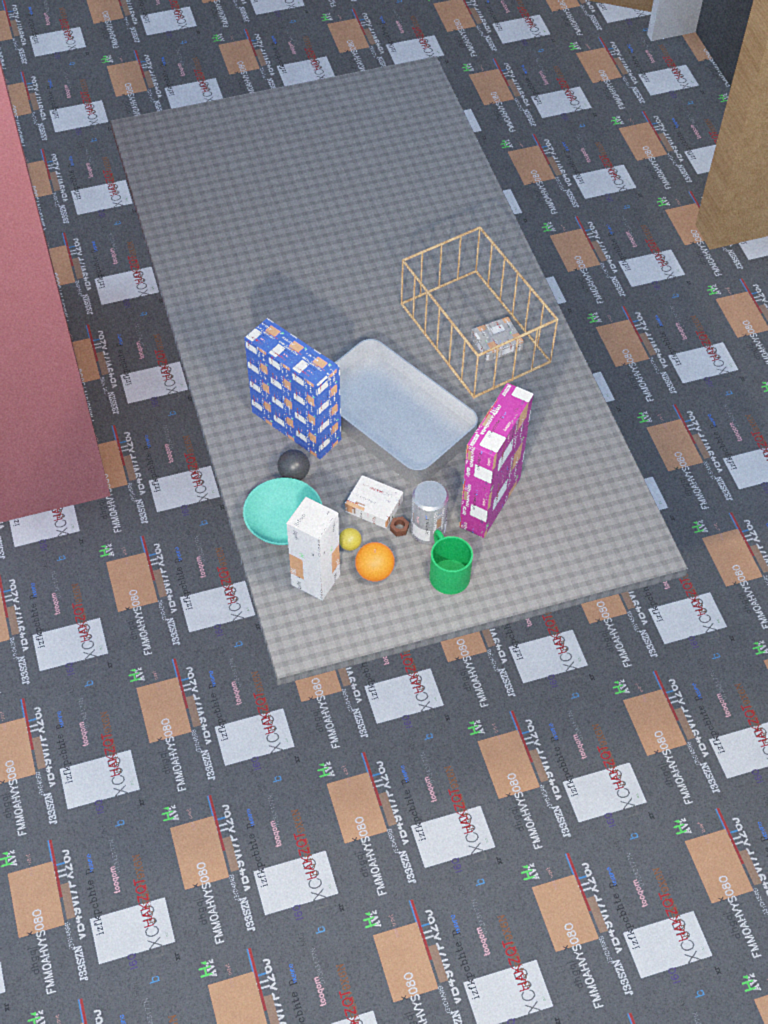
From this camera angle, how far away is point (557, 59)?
4873mm

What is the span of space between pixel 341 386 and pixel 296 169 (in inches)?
24.79

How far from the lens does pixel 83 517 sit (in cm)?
386.7

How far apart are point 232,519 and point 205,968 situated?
106.5cm

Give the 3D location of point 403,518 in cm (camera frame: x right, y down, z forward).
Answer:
(3.7, 1.2, 280.2)

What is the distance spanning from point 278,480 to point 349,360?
336 millimetres

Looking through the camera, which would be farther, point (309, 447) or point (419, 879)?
point (419, 879)

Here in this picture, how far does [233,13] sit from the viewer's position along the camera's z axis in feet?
16.351

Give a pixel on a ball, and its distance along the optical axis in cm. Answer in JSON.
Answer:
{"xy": [350, 539], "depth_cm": 274.9}

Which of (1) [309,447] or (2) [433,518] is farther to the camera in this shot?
(1) [309,447]

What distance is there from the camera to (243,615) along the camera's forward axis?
12.176 feet

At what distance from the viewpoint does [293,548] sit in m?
2.624

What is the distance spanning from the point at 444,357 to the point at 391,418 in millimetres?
189

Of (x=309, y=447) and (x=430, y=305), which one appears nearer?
(x=309, y=447)

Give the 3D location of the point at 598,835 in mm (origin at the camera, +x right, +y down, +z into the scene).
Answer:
(491, 741, 3403)

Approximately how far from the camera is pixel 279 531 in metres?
2.799

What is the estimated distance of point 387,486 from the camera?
2827 millimetres

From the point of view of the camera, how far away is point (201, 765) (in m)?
3.488
